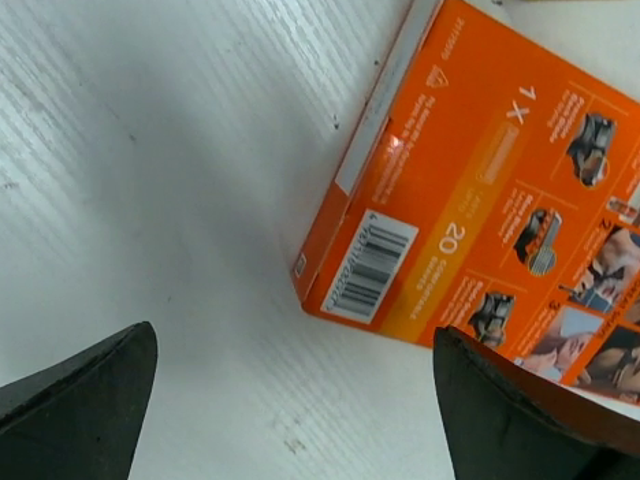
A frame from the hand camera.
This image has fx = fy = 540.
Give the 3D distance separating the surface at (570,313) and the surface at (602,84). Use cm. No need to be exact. About 8 cm
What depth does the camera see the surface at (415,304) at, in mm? About 175 mm
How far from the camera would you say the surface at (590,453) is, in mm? About 64 mm
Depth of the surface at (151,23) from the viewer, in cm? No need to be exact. About 15 cm
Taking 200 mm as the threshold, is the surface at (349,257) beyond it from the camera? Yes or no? No
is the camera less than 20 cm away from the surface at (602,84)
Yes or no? Yes
